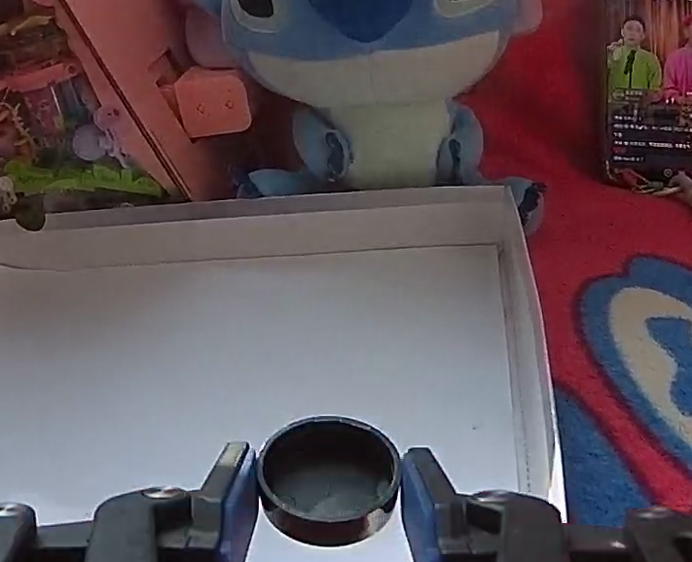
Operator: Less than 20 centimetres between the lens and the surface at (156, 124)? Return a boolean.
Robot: False
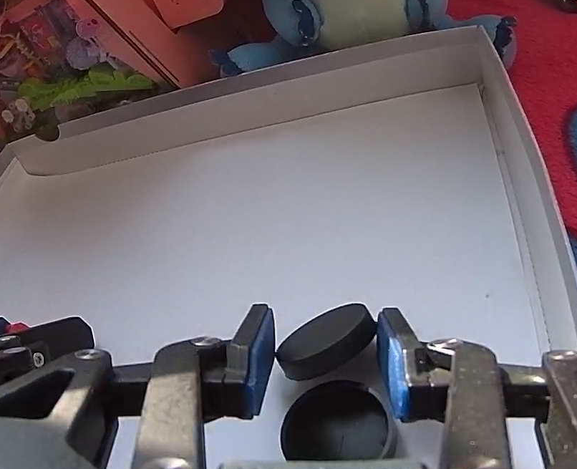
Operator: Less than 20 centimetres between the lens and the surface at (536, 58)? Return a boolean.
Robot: False
